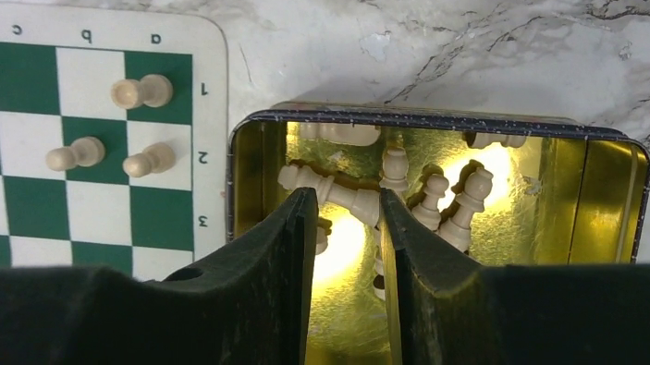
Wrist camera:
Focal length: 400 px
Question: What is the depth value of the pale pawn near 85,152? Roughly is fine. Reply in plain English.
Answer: Around 21 cm.

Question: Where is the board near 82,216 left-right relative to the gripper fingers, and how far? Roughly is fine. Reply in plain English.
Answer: Probably 16 cm left.

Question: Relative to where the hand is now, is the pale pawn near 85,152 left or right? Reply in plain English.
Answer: Confirmed: left.

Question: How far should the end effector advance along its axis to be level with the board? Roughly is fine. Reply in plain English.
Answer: Something like 3 cm.

